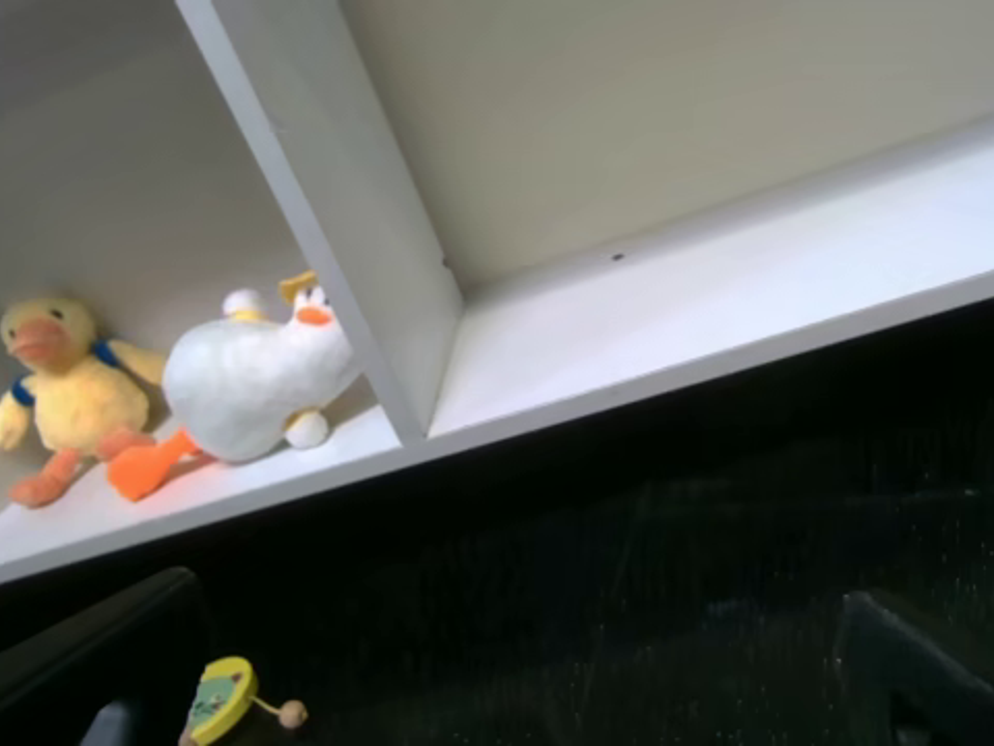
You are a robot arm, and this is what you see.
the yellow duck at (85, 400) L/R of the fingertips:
Left.
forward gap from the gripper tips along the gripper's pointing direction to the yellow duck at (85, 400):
28.9 cm.
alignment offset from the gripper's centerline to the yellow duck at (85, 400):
Left 28.6 cm, then down 13.9 cm.
